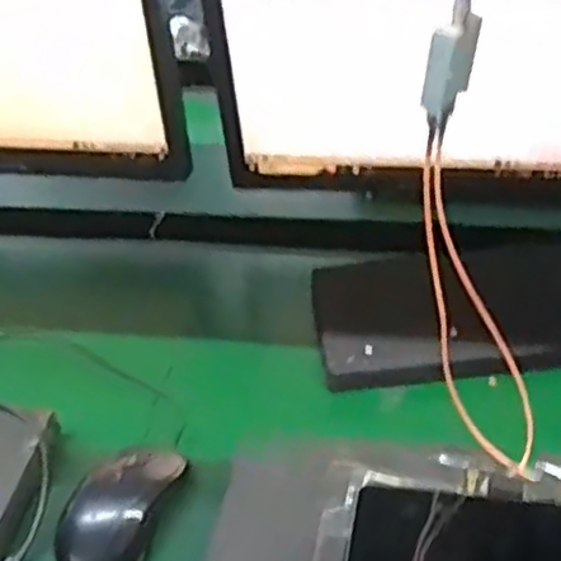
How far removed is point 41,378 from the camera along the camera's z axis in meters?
0.70

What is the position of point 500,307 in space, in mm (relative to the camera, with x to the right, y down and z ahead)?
(210, 27, 773)

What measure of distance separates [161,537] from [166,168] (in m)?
0.41

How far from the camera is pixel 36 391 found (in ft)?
2.30

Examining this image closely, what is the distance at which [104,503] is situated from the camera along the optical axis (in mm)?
540

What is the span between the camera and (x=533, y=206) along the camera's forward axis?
3.022 ft

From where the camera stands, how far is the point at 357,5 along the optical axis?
750mm

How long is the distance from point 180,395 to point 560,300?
1.195 ft

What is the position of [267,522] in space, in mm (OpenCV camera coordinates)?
(-8, 155, 517)

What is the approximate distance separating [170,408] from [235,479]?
183 mm

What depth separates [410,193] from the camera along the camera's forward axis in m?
0.90

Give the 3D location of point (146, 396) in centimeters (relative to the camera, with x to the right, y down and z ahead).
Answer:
(-11.4, 10.2, 71.9)

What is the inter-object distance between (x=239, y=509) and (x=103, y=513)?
8.9cm

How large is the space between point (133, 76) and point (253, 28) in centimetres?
31.9

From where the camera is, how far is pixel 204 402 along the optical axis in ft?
2.40

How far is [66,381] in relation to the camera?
27.65 inches

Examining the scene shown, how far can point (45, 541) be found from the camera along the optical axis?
55.3cm
